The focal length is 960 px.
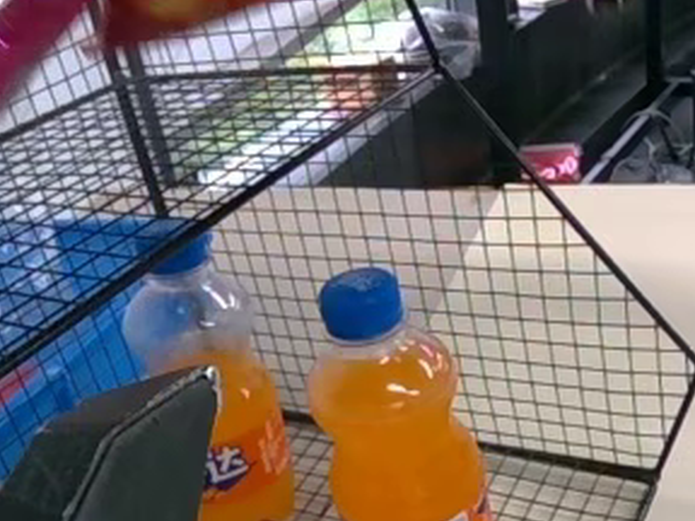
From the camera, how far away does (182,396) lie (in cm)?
9.3

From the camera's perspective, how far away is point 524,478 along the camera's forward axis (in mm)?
442

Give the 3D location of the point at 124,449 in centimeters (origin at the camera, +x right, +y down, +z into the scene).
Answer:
(-1.8, 1.5, 7.9)

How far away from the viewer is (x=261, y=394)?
434 millimetres

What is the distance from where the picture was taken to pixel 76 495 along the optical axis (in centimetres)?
7.1

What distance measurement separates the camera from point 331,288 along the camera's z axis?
33.7 centimetres

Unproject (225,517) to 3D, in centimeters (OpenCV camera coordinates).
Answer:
(-5.5, 11.7, 43.3)

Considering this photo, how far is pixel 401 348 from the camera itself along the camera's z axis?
13.48 inches

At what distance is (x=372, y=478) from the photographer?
0.340 metres

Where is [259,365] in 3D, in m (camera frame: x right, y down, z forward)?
(-0.039, 0.048, 0.440)

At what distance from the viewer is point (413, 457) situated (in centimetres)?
34.1

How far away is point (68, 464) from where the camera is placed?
7.6cm
